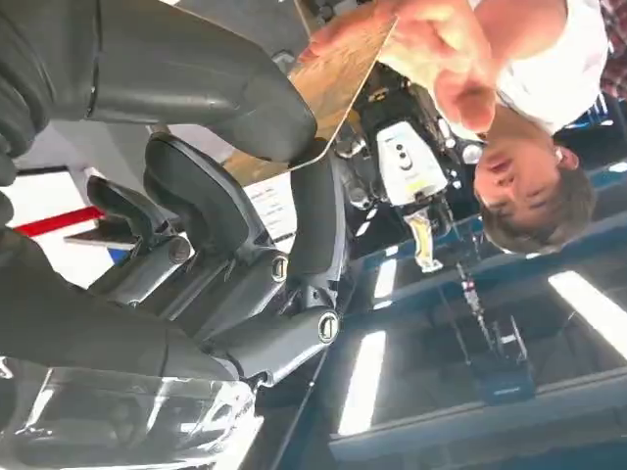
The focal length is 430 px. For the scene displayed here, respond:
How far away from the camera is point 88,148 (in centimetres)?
128.2

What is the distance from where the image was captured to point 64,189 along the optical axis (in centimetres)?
334.2

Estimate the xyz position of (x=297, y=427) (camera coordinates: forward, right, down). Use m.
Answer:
(2.964, -0.116, 1.358)

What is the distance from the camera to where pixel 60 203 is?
3278 mm

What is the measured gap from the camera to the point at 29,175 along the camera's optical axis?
123.29 inches

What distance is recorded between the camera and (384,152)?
195.0cm

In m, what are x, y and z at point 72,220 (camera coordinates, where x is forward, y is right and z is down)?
(1.346, -0.783, -0.046)

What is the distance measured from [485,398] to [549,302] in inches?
67.54

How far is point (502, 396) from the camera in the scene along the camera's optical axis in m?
1.991

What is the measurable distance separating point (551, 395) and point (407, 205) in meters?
1.100

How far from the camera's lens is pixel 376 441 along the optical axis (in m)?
2.165

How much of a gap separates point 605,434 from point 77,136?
2500mm

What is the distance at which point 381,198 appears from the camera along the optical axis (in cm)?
212.4

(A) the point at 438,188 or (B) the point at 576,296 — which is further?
(B) the point at 576,296

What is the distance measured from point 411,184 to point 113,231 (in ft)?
4.315

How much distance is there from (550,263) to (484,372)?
2050 mm

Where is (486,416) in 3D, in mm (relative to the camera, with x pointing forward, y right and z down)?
(2012, 819, 864)

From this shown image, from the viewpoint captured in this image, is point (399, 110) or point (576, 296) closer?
point (399, 110)

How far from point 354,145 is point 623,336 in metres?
1.886

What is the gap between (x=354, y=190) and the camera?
2.125m
